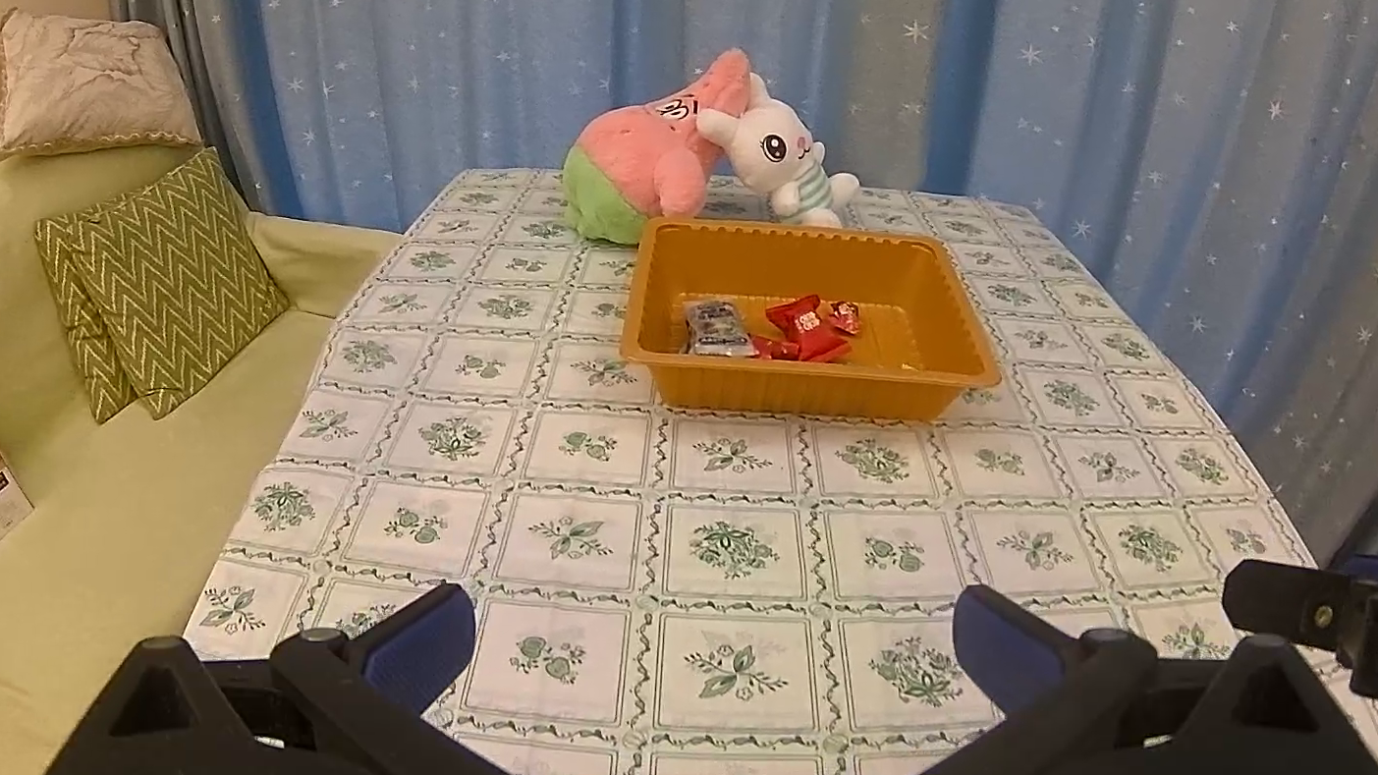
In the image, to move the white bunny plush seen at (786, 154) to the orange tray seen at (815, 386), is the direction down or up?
Down.

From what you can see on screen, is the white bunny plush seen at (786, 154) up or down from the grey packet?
Up.

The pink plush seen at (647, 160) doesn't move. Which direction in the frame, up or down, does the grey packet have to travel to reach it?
Up.

